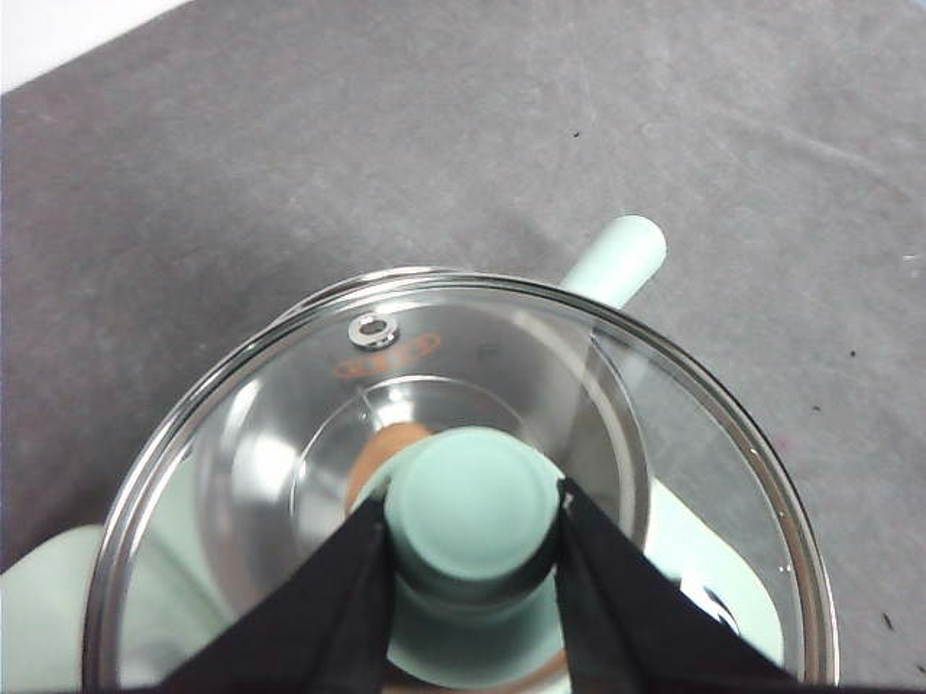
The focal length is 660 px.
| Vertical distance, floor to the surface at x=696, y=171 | 0.0 in |
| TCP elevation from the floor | 9.4 in |
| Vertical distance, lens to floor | 14.3 in |
